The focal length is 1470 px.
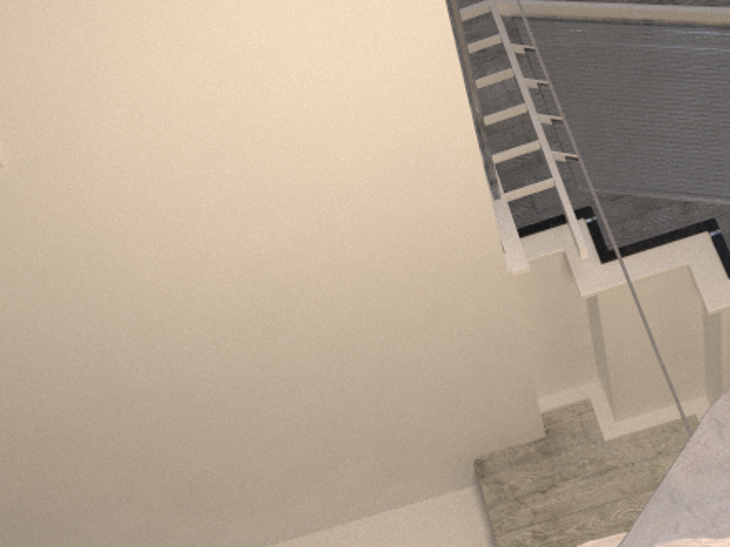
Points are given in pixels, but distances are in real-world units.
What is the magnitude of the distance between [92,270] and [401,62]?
94 cm

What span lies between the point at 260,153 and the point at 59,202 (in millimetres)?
489

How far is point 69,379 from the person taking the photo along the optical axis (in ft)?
13.3

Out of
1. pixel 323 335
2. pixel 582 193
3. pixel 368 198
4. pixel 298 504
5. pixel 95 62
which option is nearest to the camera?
pixel 95 62

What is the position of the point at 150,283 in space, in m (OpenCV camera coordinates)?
(-0.55, 0.02, 3.81)

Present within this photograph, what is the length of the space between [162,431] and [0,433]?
478mm

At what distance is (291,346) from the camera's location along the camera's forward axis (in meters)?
4.15

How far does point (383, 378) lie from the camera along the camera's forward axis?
438cm

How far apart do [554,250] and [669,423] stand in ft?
2.90

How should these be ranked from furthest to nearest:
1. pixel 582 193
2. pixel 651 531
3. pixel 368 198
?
pixel 582 193 > pixel 368 198 > pixel 651 531

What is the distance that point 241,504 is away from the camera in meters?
4.77

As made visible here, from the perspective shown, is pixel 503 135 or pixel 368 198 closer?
pixel 368 198

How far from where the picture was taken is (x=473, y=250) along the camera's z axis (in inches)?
157

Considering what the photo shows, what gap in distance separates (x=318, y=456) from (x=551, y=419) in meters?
0.80

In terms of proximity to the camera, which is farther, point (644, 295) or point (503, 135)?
point (503, 135)

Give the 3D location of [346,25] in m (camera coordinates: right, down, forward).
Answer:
(-0.04, -0.53, 3.29)

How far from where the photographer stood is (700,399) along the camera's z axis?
15.7 ft

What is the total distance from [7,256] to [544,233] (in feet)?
5.02

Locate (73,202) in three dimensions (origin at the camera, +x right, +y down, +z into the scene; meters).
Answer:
(-0.69, -0.17, 3.51)

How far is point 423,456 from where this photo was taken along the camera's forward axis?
15.7ft

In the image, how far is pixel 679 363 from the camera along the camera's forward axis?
15.1 feet

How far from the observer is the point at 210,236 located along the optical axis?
372 cm

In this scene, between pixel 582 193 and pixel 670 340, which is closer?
pixel 670 340
